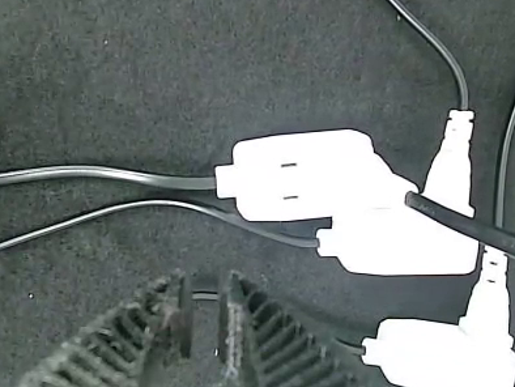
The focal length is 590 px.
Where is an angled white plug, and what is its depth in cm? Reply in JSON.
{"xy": [468, 361], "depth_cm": 24.7}
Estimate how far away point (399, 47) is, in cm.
23.2
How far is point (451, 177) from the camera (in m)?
0.229
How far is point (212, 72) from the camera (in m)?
0.230
